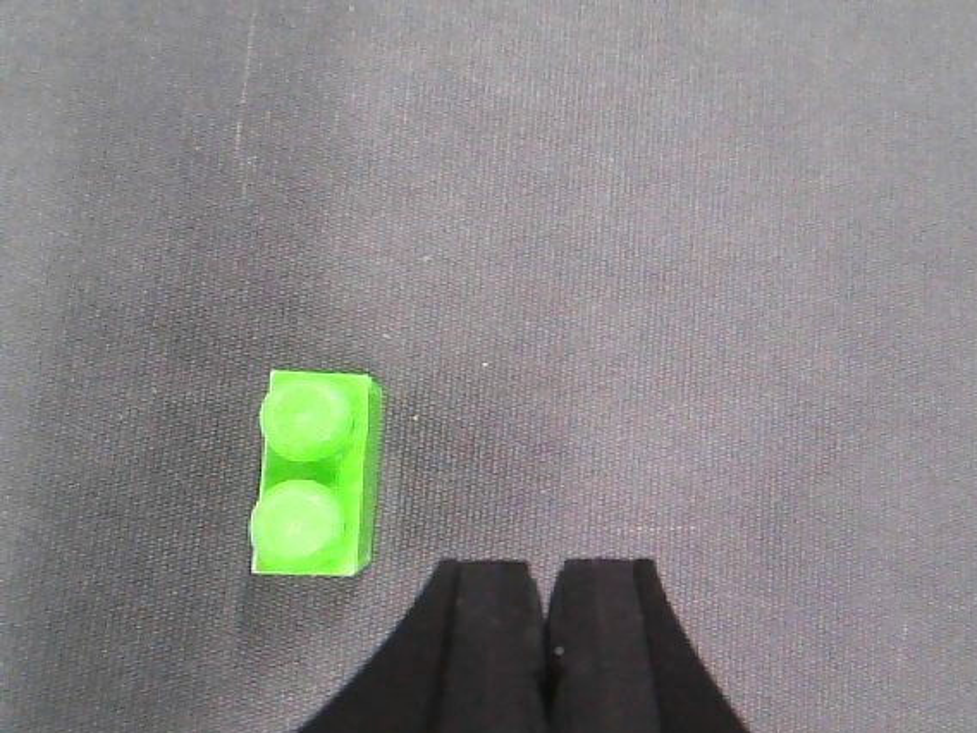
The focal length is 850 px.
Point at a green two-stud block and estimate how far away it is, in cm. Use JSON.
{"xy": [315, 472], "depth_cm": 25.1}
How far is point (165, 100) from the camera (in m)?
0.302
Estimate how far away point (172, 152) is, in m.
0.299
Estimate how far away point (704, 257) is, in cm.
30.7
